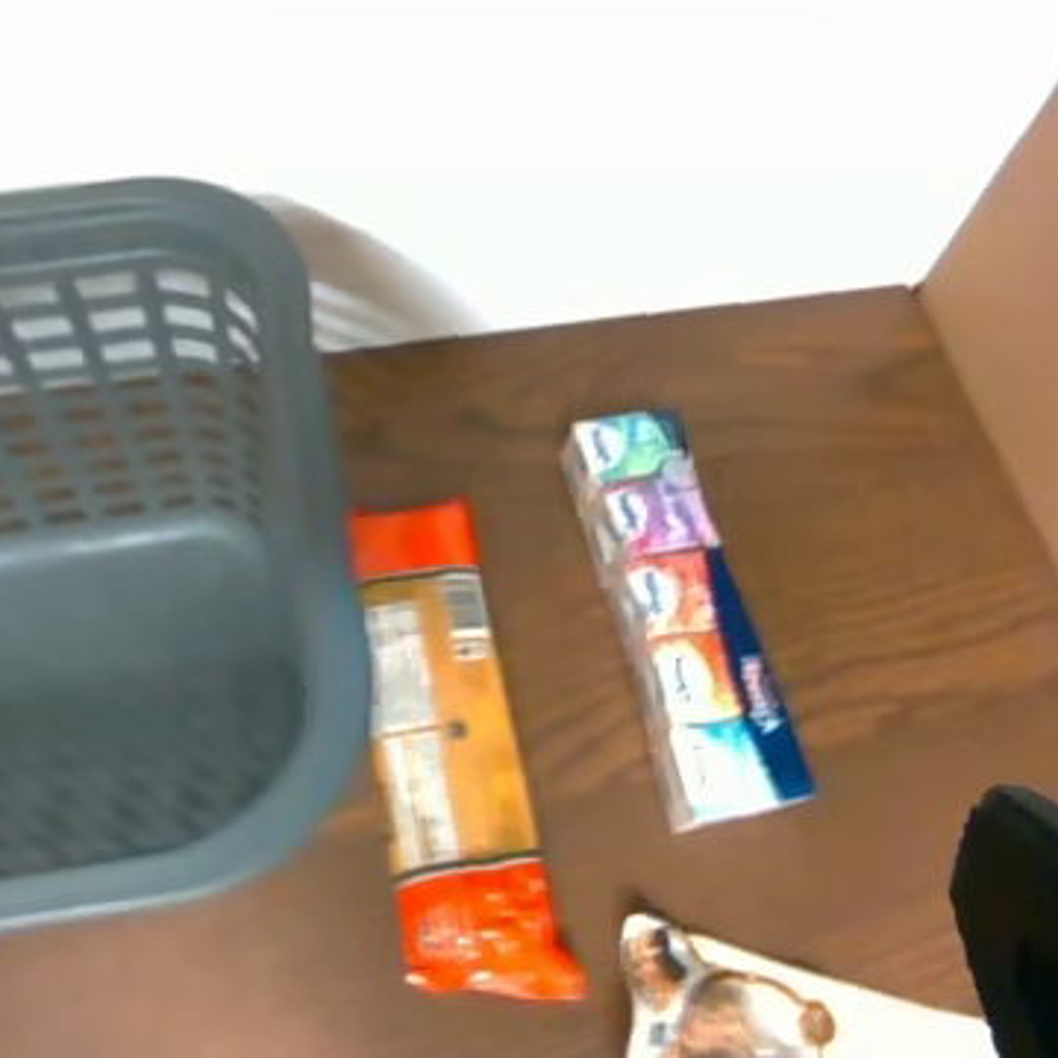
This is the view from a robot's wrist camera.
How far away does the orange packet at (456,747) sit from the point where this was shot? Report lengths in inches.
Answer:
approximately 21.8 inches
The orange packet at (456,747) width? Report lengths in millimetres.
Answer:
approximately 82 millimetres
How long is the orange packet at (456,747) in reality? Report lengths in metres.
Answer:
approximately 0.292 metres
